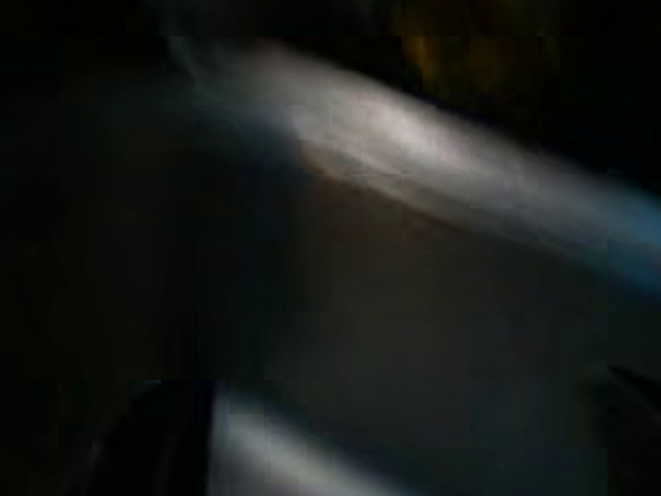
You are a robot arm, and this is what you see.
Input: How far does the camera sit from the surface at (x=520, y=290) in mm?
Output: It's 334 millimeters away.
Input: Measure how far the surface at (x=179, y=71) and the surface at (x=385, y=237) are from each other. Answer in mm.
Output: ~114 millimeters
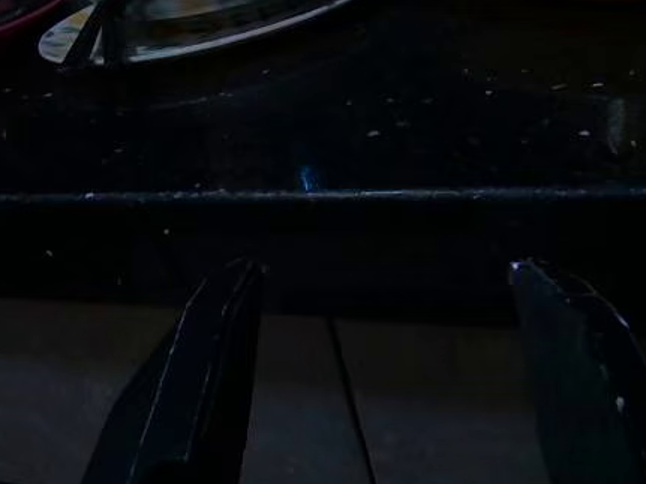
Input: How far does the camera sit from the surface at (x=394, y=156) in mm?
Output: It's 179 millimeters away.
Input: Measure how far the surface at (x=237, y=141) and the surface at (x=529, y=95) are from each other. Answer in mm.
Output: ~98 millimeters
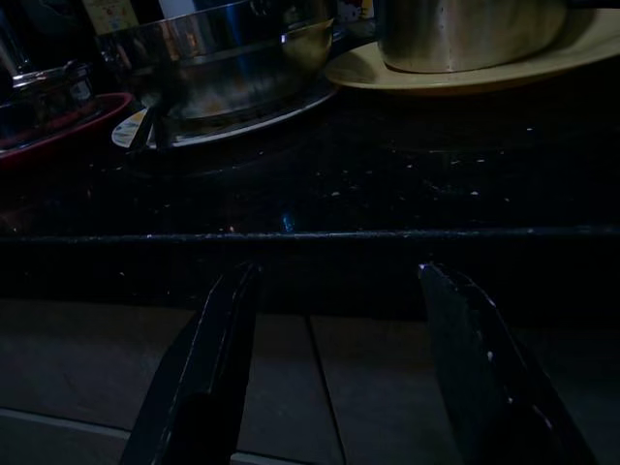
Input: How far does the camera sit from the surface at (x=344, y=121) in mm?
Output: It's 274 millimeters away.
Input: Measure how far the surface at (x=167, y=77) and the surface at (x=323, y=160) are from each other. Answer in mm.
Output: ~118 millimeters
